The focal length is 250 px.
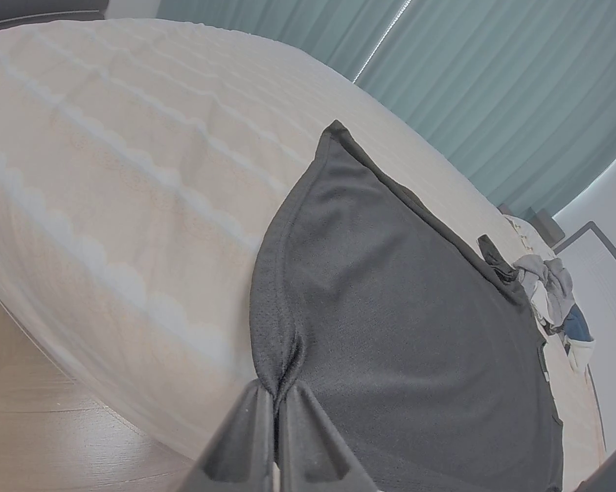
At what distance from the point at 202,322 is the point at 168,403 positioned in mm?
63

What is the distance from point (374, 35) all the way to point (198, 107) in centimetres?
161.3

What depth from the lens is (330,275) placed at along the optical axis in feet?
0.614

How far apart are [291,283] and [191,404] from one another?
9.7 centimetres

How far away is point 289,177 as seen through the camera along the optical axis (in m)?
0.244

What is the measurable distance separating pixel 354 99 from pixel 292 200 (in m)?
0.749

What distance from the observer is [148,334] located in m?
0.112

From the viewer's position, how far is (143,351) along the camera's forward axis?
0.369 ft

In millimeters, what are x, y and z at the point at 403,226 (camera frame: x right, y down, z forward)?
(118, -24, 306)

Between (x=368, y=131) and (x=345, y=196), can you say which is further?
(x=368, y=131)

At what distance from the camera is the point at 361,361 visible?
6.12 inches

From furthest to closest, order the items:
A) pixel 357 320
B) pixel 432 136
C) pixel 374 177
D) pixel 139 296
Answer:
pixel 432 136 > pixel 374 177 > pixel 357 320 > pixel 139 296

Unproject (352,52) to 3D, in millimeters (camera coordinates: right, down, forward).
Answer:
(308, -1202, 1360)

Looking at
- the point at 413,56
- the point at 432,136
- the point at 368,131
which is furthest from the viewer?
the point at 432,136

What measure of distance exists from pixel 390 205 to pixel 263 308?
0.821 ft

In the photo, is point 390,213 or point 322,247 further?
point 390,213

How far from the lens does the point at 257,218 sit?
186mm

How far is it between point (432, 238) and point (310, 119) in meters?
0.262

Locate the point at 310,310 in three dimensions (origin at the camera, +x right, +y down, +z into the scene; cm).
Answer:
(0.2, 4.0, 15.8)

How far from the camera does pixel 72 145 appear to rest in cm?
12.6

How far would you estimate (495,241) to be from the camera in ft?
2.246

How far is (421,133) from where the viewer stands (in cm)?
152.9
